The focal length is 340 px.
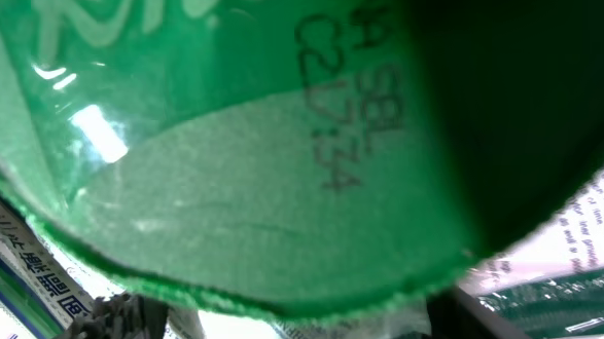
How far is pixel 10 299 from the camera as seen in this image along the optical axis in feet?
0.417

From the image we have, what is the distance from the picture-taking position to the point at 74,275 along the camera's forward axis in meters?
0.130

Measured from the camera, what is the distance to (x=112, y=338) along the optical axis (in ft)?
0.213

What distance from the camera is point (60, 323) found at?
0.414 feet

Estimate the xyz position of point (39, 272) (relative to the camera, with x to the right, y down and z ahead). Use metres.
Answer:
(-0.106, 0.042, 0.130)

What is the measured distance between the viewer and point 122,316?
70mm

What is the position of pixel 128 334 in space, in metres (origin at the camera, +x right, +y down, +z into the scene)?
(-0.038, 0.036, 0.071)

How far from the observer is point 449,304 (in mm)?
78

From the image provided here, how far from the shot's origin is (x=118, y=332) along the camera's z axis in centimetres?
6.7

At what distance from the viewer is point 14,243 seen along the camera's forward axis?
131 mm

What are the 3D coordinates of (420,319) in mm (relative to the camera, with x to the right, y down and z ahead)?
(32, 41, 90)

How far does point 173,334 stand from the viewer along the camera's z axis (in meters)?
0.113
